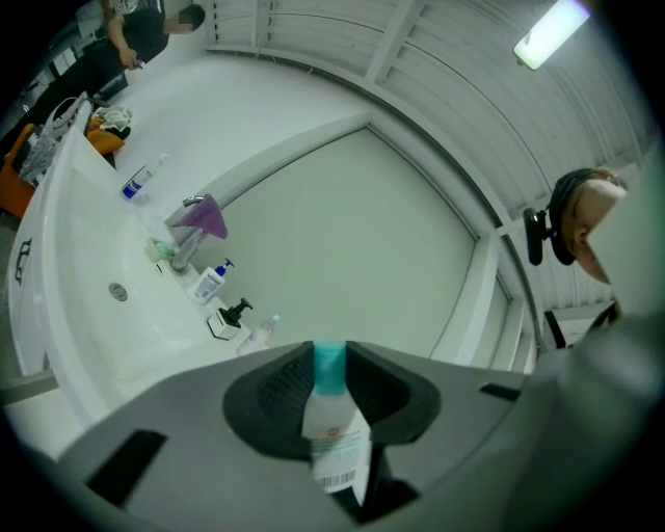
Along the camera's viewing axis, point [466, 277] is 44.0 inches out.
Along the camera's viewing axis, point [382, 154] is 46.0 inches out.
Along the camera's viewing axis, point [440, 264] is 41.7 inches out.
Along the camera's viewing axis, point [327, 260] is 32.6 inches out.
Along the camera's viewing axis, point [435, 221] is 45.3 inches out.
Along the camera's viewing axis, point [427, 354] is 34.4 inches out.
